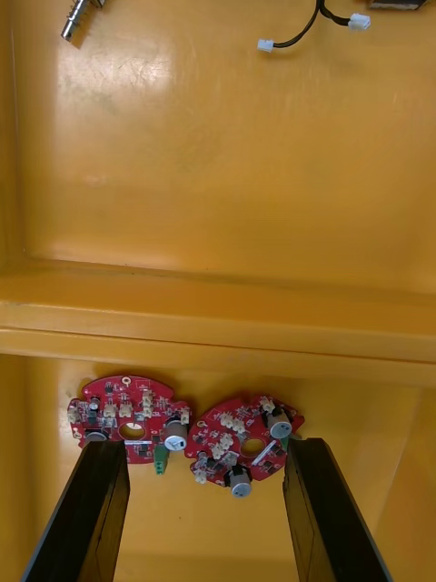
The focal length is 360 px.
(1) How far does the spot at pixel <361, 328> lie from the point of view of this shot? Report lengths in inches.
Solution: about 7.4 inches
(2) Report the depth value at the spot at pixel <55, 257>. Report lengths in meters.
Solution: about 0.238 meters
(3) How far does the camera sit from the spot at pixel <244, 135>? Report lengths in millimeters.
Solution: about 217 millimeters
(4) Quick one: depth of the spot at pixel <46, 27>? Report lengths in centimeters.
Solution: about 19.8 centimeters
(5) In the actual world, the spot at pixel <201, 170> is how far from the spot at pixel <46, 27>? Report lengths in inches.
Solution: about 4.6 inches
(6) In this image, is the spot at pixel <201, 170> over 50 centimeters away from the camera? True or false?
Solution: false
